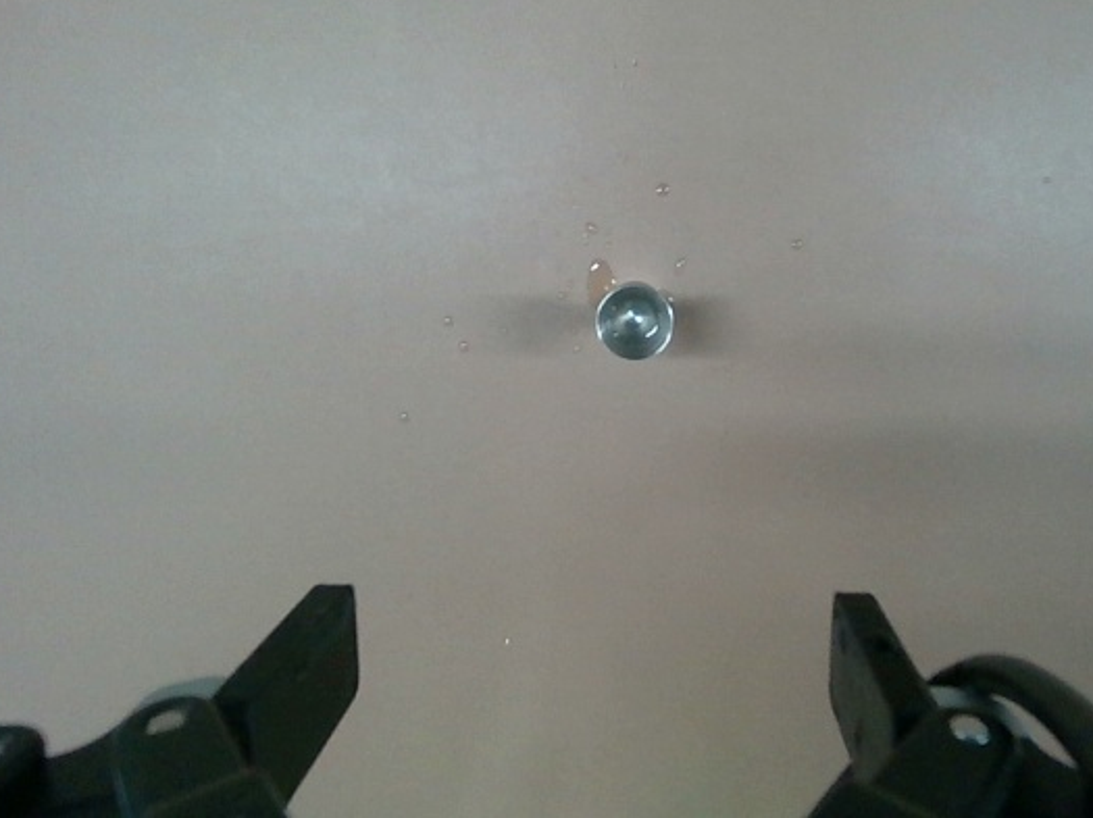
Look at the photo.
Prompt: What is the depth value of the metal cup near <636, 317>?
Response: about 50.9 centimeters

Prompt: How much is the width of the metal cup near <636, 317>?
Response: about 4.8 centimeters

